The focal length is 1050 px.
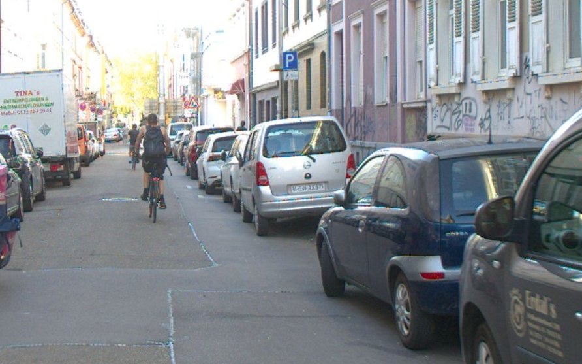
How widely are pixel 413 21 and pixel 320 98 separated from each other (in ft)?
34.5

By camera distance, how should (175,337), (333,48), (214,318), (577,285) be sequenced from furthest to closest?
(333,48) → (214,318) → (175,337) → (577,285)

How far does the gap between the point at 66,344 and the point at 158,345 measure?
0.66 meters

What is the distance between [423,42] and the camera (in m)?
21.0

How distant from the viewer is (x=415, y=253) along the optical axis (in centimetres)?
769

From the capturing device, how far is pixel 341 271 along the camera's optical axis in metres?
9.95

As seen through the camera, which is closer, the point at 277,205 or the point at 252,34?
the point at 277,205

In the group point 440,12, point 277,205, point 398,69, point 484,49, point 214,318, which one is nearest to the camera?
point 214,318

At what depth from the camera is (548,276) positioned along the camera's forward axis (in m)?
4.57

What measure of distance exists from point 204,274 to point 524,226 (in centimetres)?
694

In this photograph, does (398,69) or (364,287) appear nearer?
(364,287)

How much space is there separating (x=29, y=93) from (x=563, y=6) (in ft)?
60.8

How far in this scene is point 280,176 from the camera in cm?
1572

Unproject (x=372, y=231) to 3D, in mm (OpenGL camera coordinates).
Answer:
(651, -374, -8709)

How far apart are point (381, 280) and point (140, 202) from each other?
14296 millimetres

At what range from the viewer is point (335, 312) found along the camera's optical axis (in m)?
9.34

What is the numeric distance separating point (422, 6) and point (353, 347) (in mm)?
14414

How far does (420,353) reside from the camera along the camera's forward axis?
758 cm

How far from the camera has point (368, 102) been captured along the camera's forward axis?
25.6 m

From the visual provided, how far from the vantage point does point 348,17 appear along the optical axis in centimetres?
2793

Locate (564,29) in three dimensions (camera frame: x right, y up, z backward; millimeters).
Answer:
(3600, 1932, -14367)

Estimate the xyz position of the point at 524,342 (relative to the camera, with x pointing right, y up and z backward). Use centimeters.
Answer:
(107, -70, -504)
